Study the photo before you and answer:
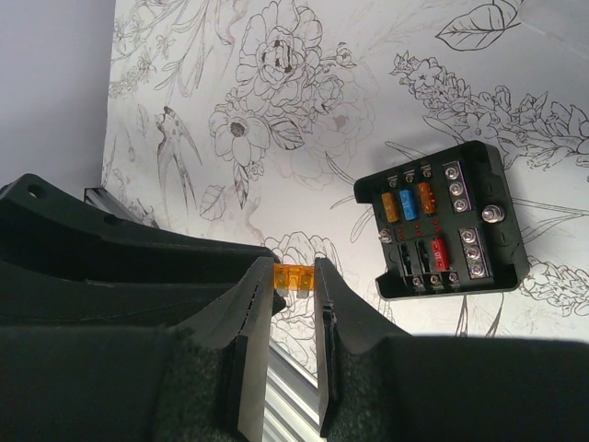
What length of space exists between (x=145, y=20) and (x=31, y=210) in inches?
17.02

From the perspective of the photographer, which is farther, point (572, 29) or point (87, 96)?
point (87, 96)

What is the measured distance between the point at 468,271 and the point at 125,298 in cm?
18.5

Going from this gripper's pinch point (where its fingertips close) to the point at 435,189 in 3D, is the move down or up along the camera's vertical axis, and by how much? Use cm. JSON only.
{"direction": "up", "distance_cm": 3.9}

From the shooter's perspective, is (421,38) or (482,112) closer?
(482,112)

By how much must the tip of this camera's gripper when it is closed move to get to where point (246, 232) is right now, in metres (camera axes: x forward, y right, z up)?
(0.234, -0.048, 0.008)

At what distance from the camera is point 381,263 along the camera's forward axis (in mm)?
281

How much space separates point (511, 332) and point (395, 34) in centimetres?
21.6

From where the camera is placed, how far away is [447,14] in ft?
0.759

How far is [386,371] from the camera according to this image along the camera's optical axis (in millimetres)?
40

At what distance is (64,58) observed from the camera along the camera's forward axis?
540 mm

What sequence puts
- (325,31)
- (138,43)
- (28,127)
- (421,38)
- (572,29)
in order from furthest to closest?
(28,127) > (138,43) > (325,31) > (421,38) > (572,29)

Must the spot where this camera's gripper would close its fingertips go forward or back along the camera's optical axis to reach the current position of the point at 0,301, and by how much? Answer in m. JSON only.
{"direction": "back", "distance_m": 0.030}

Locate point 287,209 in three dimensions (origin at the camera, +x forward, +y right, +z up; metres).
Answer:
(0.341, -0.009, 0.013)

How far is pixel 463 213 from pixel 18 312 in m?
0.216

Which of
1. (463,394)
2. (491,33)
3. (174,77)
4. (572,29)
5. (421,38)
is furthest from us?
(174,77)

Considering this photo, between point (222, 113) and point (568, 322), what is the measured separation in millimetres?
349

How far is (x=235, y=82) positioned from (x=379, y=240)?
0.224 meters

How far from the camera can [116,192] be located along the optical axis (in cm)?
58.8

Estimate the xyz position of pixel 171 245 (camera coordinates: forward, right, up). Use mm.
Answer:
(170, -59, -10)

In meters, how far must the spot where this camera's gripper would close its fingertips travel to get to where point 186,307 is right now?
0.044

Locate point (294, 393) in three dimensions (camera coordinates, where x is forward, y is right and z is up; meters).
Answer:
(0.358, -0.002, -0.169)

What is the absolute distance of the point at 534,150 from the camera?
0.208 meters

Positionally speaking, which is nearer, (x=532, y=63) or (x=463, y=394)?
(x=463, y=394)

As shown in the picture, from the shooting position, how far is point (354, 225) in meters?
0.294

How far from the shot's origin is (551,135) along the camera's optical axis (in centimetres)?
20.2

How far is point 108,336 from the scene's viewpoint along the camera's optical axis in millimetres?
34
